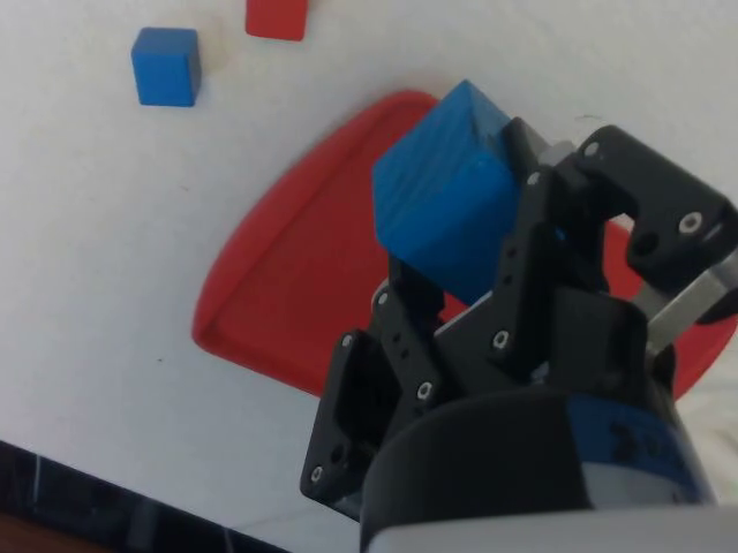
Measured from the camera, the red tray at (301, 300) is 51 cm away.
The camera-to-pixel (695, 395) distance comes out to 63 cm.
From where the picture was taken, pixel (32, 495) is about 120 cm away.
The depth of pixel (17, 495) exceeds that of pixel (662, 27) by 80 cm.
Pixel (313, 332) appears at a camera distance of 54 cm.
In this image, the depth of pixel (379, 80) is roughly 40 cm.
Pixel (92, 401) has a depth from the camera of 58 cm.
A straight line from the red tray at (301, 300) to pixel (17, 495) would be 93 cm long.
